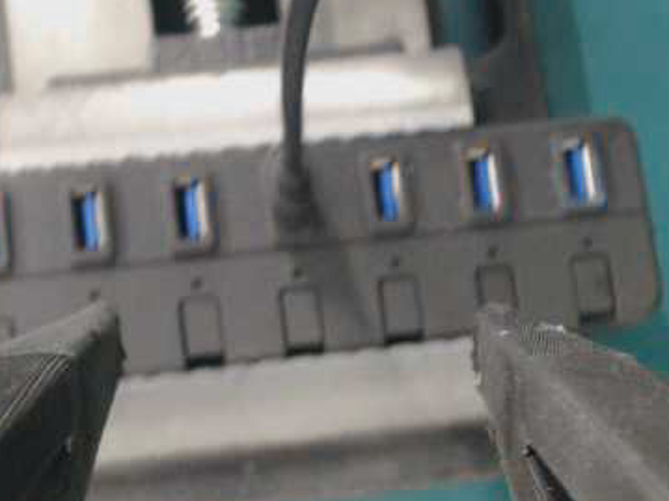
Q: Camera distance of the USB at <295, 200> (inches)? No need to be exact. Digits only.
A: 10
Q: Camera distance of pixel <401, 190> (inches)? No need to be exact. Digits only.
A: 10
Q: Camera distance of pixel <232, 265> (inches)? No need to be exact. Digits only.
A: 10
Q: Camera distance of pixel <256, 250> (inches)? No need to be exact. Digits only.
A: 10
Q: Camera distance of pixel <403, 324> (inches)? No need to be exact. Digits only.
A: 10
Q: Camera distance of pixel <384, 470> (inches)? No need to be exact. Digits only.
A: 10
